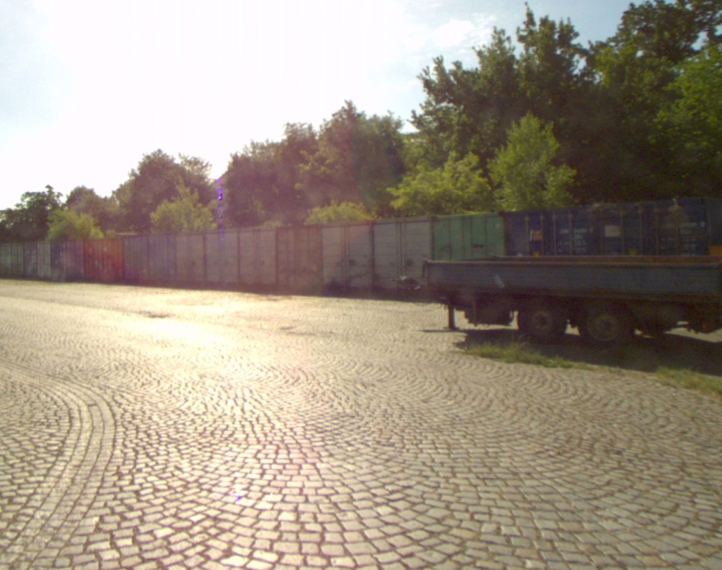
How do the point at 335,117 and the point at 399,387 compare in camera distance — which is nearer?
the point at 399,387

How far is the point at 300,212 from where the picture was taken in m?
67.4

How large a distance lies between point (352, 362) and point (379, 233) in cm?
1320

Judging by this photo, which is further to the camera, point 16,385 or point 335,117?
point 335,117

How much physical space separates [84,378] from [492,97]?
34.0 metres

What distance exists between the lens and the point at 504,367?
990 cm

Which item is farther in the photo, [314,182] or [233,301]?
[314,182]

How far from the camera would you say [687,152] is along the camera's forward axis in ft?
130

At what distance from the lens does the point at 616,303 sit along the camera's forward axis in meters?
10.4

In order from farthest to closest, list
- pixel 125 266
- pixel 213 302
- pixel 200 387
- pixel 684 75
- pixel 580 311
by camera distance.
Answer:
pixel 684 75 > pixel 125 266 > pixel 213 302 > pixel 580 311 > pixel 200 387

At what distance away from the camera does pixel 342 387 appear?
8.00 metres

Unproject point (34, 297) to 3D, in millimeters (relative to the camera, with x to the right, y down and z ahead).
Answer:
(-13525, 567, 23716)

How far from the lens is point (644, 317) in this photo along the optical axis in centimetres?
1047

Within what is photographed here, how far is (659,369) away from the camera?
382 inches

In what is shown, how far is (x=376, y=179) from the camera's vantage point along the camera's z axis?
4722 cm

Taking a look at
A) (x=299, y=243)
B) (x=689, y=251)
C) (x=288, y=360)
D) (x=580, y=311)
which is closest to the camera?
(x=288, y=360)

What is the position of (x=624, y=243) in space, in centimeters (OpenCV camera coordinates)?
(632, -111, 1789)

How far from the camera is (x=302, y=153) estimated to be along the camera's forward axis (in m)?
54.5

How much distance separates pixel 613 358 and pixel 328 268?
15.1 metres

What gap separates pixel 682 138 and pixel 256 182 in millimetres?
32705

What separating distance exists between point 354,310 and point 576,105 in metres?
24.6

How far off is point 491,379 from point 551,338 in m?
2.74

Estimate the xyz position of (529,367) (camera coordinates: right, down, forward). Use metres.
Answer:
(2.18, 1.15, 9.65)
